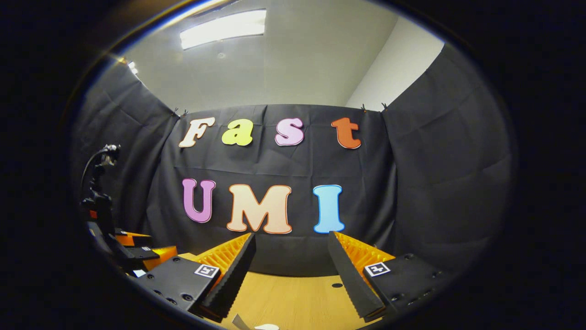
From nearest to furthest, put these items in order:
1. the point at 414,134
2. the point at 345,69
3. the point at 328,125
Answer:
the point at 414,134 < the point at 328,125 < the point at 345,69

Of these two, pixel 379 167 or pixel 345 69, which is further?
pixel 345 69

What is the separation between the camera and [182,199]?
0.78 m

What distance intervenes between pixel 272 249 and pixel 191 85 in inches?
118.96

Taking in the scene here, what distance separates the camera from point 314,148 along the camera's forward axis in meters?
0.95

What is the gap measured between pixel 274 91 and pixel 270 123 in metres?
1.62

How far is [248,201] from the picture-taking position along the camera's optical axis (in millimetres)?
802

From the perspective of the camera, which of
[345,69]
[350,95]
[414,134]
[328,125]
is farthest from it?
[350,95]

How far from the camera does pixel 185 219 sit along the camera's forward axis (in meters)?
0.74

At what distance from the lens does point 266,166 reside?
0.90 metres

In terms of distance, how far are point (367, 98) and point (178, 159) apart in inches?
88.53

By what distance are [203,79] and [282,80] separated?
4.554 feet

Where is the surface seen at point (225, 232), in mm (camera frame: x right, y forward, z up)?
(-398, 731, -425)

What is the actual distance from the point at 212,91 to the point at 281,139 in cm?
222.0

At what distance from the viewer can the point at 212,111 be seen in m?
1.11

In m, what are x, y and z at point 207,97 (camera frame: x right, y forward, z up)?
(-1.657, 2.172, 1.568)

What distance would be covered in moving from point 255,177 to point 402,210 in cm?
96.5

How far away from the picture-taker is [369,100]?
153.8cm

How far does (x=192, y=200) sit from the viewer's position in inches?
30.67

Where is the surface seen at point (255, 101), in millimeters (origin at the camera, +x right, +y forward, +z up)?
(-706, 2440, 1437)

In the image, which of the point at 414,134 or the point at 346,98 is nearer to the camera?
the point at 414,134

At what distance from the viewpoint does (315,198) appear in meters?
0.83
